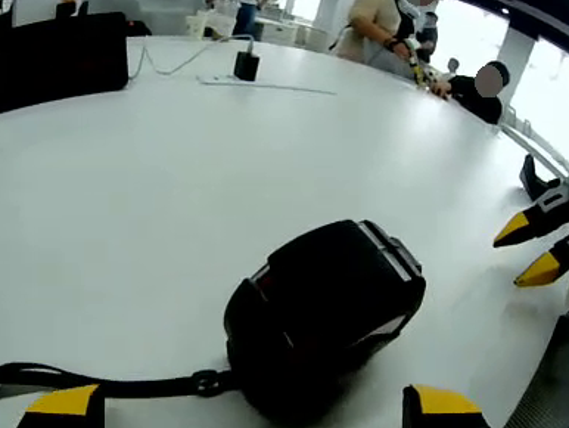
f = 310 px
- Distance of the surface at (9, 171) from the lens?
A: 8.4 in
B: 5.8 in
- A
- What depth does the camera see the surface at (158, 93) at?
A: 16.8 in
B: 26.9 in
C: 10.5 in
- A
- Seen from the camera, which is farther off, the surface at (414, 331) or the surface at (395, 223)?
A: the surface at (414, 331)
B: the surface at (395, 223)
- B
- Tell me if the surface at (348, 37) is nearer to the camera than 40 in.
A: No
B: Yes
- A
- Compared with the surface at (519, 155), is the surface at (131, 139) closer to the camera?
A: Yes
B: No
- A
- What is the direct line distance between the surface at (131, 139) and the surface at (414, 331)?
A: 6.2 in
B: 25.9 in
C: 12.7 in
D: 3.1 in
- C
